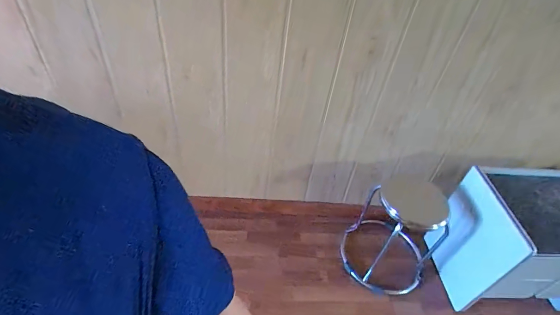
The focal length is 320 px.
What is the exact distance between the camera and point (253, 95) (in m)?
1.29

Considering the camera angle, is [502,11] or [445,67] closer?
[502,11]

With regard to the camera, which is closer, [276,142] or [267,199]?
[276,142]

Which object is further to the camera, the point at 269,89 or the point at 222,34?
the point at 269,89

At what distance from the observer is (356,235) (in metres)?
1.56

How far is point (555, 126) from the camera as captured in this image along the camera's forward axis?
1.24 meters

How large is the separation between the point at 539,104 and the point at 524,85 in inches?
4.37

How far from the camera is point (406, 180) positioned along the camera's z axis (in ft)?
4.68

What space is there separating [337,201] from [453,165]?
52.8 cm

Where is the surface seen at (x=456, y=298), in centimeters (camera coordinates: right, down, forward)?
(73.1, 58.3, 132.0)

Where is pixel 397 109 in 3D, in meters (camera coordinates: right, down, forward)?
(0.452, -0.185, 1.224)

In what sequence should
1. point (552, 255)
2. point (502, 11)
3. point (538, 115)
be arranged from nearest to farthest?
1. point (502, 11)
2. point (552, 255)
3. point (538, 115)

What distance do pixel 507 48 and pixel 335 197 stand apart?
34.65 inches

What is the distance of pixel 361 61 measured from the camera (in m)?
1.09

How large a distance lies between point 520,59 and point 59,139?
1364 millimetres

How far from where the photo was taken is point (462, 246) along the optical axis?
1.30 metres

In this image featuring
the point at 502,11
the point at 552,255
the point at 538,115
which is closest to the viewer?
the point at 502,11

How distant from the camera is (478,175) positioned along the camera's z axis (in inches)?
47.03

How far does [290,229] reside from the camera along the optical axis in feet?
5.07

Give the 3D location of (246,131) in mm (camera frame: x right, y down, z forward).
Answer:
(-148, -115, 1404)

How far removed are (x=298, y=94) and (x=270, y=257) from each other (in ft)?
2.29

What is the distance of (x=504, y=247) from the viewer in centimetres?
117.7
